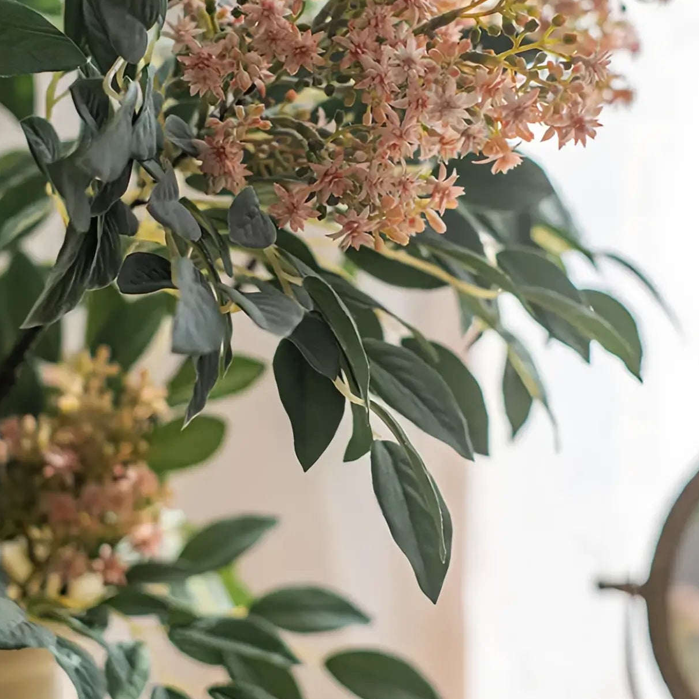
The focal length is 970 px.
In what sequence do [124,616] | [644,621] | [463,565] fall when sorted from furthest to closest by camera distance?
[463,565] > [644,621] > [124,616]

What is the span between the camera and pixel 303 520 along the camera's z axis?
3.03 ft

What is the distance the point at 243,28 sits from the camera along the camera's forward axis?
14.3 inches

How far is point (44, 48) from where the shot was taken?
13.2 inches

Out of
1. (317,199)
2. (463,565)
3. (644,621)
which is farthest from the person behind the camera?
(463,565)

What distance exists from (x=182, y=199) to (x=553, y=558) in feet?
1.96

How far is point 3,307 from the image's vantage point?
2.05ft

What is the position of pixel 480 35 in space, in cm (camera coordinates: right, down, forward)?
(6, -13, 41)

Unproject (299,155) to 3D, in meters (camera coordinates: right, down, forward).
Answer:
(-0.02, -0.08, 0.40)

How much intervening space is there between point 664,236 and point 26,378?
497 mm

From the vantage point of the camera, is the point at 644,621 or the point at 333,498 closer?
the point at 644,621

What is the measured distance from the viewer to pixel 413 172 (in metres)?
0.40

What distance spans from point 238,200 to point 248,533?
36 cm

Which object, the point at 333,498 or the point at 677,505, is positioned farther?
the point at 333,498

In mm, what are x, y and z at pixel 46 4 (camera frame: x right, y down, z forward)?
(-190, -217, 605)

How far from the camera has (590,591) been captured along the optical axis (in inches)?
33.5

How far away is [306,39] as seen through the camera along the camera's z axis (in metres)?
0.36

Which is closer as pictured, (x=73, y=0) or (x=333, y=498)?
(x=73, y=0)

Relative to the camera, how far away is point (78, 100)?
30 centimetres

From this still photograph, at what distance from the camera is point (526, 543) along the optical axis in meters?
0.86

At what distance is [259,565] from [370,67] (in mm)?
681

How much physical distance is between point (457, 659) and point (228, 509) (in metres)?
0.26

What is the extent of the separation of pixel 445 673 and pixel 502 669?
0.17ft
